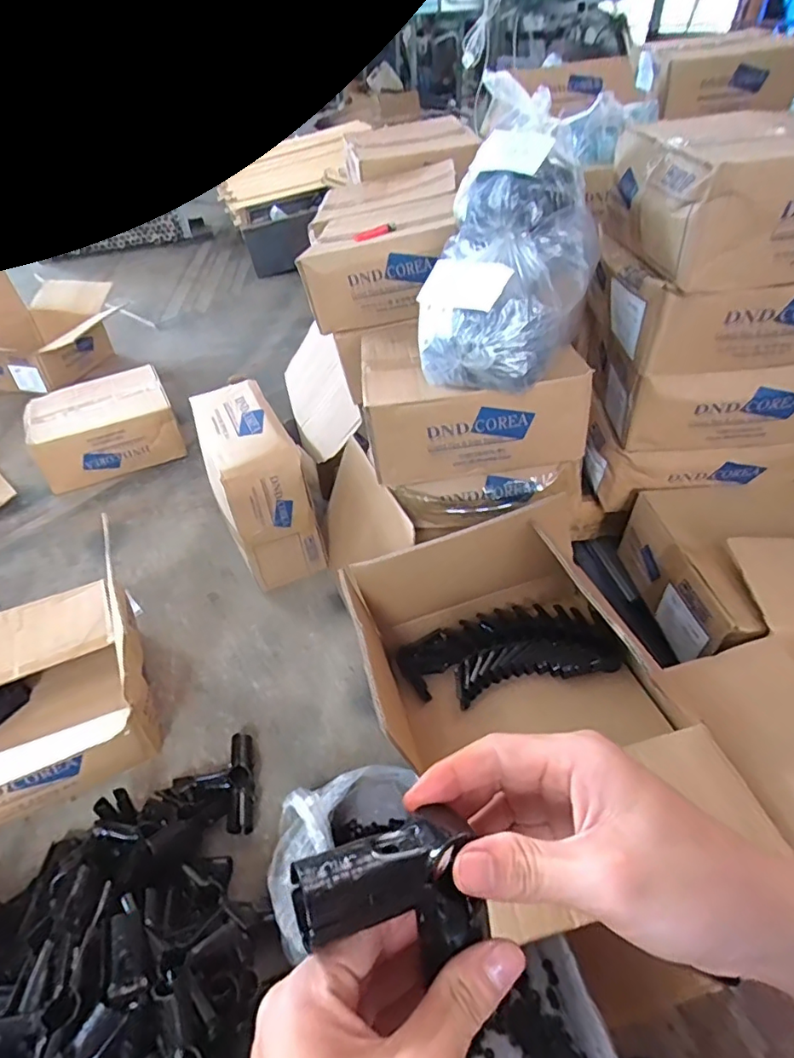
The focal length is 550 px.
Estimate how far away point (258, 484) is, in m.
1.002
